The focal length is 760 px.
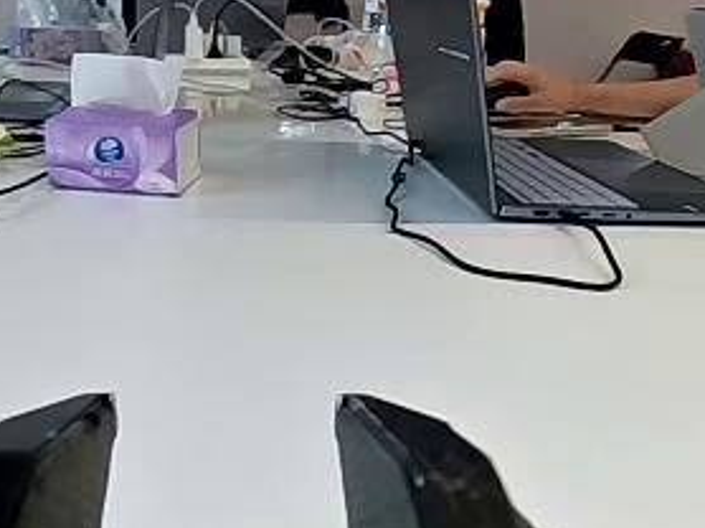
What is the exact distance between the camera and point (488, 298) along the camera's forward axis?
504 millimetres

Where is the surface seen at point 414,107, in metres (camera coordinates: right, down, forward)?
(0.062, -0.161, 0.863)

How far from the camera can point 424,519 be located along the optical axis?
0.216ft

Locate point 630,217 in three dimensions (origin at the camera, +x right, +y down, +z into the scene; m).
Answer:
(0.232, -0.035, 0.703)

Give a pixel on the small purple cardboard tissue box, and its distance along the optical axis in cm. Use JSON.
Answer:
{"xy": [120, 148], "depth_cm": 67.3}

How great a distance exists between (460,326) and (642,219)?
0.316m

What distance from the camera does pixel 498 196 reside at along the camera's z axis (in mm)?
685

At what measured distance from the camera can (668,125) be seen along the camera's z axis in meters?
0.959

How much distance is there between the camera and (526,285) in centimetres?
53.1

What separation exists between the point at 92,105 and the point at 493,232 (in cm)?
37.4

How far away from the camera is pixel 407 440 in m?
0.079

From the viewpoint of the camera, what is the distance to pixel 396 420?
8.6 centimetres

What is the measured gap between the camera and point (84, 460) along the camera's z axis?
8.0 centimetres
